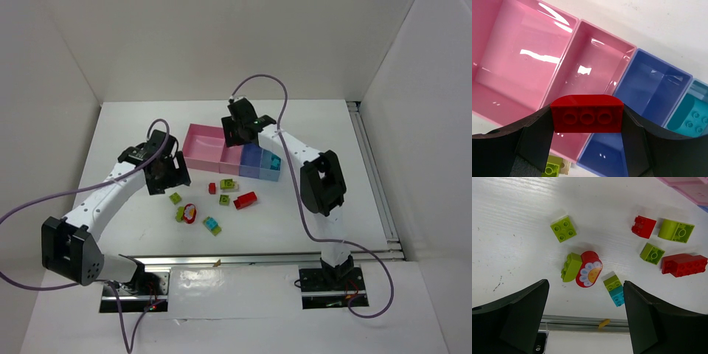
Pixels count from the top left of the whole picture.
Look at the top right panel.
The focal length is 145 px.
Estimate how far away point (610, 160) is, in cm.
22.4
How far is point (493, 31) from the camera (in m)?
0.242
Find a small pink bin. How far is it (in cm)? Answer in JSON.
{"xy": [597, 55], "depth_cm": 23.8}
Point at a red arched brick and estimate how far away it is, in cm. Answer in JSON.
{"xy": [587, 118], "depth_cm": 12.4}
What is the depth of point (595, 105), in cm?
11.9
